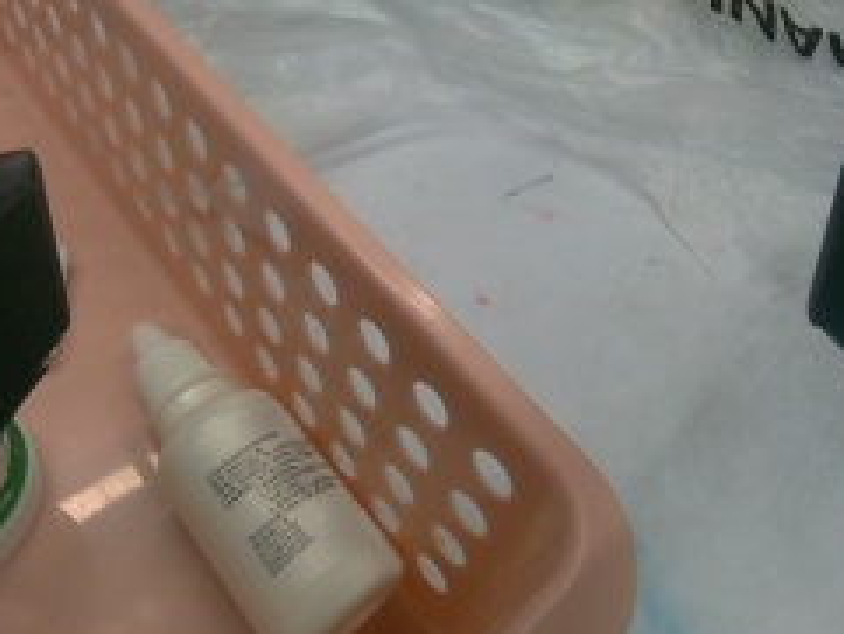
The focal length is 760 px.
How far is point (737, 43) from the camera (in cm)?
31.9
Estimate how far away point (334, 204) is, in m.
0.136
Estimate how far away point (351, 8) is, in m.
0.304
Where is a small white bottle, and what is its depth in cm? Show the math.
Position in the image: (260, 495)
Edges: (184, 528), (305, 437)
Size in pixels = sqrt((305 - 184)^2 + (528 - 437)^2) = 151 px
Actual size ≈ 3.0 cm
Depth = focal length * actual size / size in pixels = 760 * 3.0 / 151 = 15.1 cm
